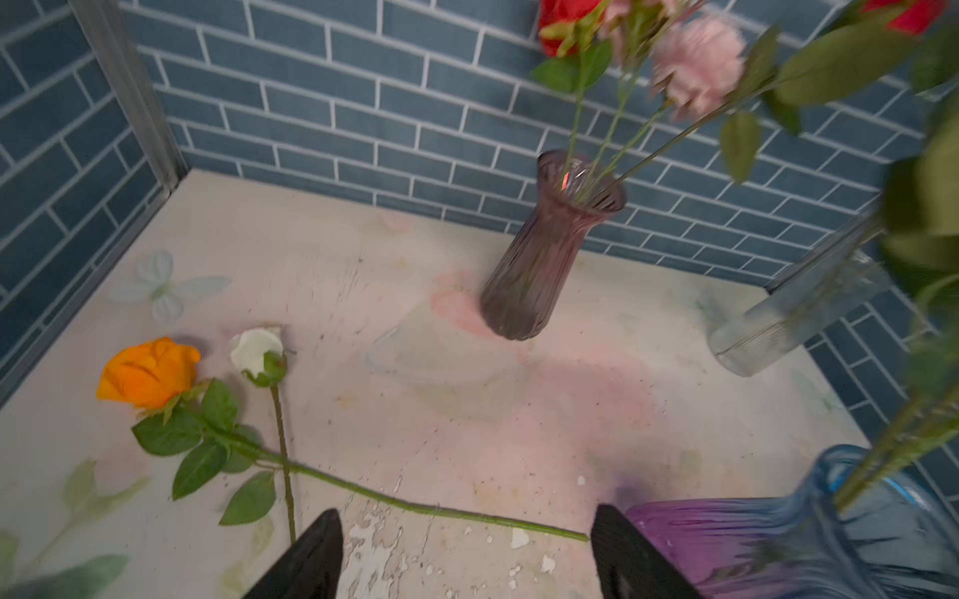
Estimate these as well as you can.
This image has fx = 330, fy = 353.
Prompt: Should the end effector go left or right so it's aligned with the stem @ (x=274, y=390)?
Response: My answer: left.

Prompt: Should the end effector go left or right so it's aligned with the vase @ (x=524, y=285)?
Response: My answer: right.

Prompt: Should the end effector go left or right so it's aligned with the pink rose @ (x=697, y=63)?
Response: My answer: right.

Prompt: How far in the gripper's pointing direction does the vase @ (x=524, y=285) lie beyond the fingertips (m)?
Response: That'd be 0.34m.

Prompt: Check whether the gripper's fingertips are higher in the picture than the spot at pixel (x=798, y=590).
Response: Yes.

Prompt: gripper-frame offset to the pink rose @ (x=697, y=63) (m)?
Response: It's 0.19m to the right, 0.14m up and 0.28m forward.

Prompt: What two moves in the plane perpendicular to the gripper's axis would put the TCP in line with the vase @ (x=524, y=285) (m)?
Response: Aligning the claw with the vase @ (x=524, y=285) in gripper coordinates takes 0.07m to the right and 0.07m down.

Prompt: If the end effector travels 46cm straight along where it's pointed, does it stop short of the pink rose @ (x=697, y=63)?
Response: no

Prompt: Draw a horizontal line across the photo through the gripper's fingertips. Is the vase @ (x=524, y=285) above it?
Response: Yes.

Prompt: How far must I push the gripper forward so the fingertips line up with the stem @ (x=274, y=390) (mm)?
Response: About 233mm.

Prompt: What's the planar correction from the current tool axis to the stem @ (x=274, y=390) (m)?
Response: In gripper coordinates, pointing the fingers straight at the stem @ (x=274, y=390) calls for a shift of 0.21m to the left and 0.14m down.

